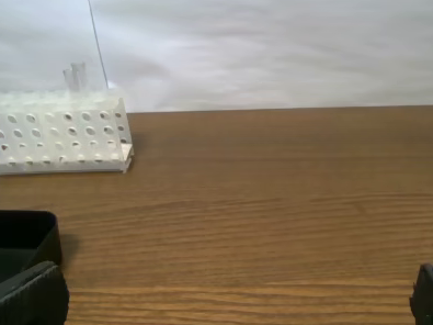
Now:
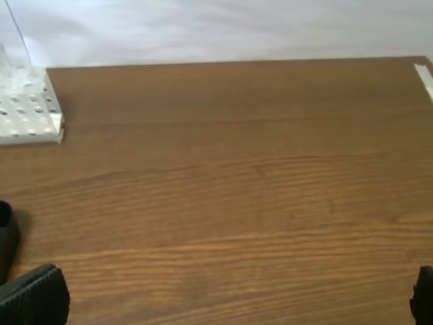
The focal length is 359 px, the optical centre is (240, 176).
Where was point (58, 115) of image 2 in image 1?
[128, 146]
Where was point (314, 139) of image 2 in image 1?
[425, 177]
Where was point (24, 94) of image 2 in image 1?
[96, 110]
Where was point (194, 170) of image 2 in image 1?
[275, 203]
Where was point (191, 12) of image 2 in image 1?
[273, 53]
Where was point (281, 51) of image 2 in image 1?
[370, 95]
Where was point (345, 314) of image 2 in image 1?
out of view
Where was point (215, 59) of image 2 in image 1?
[297, 105]
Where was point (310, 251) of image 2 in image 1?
out of view
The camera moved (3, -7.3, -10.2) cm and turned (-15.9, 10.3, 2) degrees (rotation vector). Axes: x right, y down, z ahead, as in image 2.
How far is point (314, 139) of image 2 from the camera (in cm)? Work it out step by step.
Same point in image 1: (425, 177)
Lens distortion: small
Without the rotation = (425, 177) rotated by (15.9, -10.3, -2) degrees = (353, 73)
Shift in y = 73 - 139 = -66 px
Pixels from centre = 73 - 176 = -103 px
Depth = (focal length · move down - pixels from centre · move ahead) / shift = (359 · (-7.3) - (-103) · (-10.2)) / (-66) = (-2620.7 - 1050.6) / (-66) = -3671.3 / (-66) = 55.6 cm
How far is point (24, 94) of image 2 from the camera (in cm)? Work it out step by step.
Same point in image 1: (96, 110)
Lens distortion: small
Without the rotation = (96, 110) rotated by (15.9, -10.3, -2) degrees = (-11, -8)
Shift in y = -8 - 94 = -102 px
Pixels from centre = -8 - 176 = -184 px
Depth = (focal length · move down - pixels from centre · move ahead) / shift = (359 · (-7.3) - (-184) · (-10.2)) / (-102) = (-2620.7 - 1876.8) / (-102) = -4497.5 / (-102) = 44.1 cm
